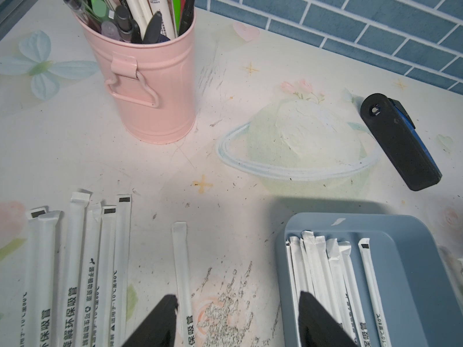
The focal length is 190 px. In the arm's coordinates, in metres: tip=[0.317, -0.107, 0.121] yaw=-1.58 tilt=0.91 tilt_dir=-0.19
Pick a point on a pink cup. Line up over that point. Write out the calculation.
Pink cup: at (149, 73)
Spot straight below the gripper: (210, 287)
Offset right in the image ≈ -0.068 m
Offset up in the image ≈ 0.151 m
Image right, in the arm's axes = (cos(yaw), sin(yaw)) = (cos(-1.58), sin(-1.58)) = (-0.009, -1.000)
Image up, in the arm's axes = (-sin(yaw), cos(yaw)) = (1.000, -0.009)
Move = offset right × image right + offset up × image up = -0.068 × (-0.009, -1.000) + 0.151 × (1.000, -0.009) = (0.152, 0.067) m
New position = tip + move = (0.317, -0.107) + (0.152, 0.067) = (0.469, -0.040) m
Distance to move = √(0.152² + 0.067²) = 0.166 m
Lined up already (within 0.02 m)? 0.166 ≥ 0.02, so no
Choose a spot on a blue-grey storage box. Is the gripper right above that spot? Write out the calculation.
Blue-grey storage box: at (425, 319)
Spot straight below the gripper: (210, 287)
Offset right in the image ≈ 0.247 m
Offset up in the image ≈ -0.034 m
Image right, in the arm's axes = (cos(yaw), sin(yaw)) = (cos(-1.58), sin(-1.58)) = (-0.009, -1.000)
Image up, in the arm's axes = (-sin(yaw), cos(yaw)) = (1.000, -0.009)
Move = offset right × image right + offset up × image up = 0.247 × (-0.009, -1.000) + (-0.034) × (1.000, -0.009) = (-0.036, -0.247) m
New position = tip + move = (0.317, -0.107) + (-0.036, -0.247) = (0.281, -0.354) m
Distance to move = √((-0.036)² + (-0.247)²) = 0.250 m
Lined up (within 0.02 m)? 0.250 ≥ 0.02, so no
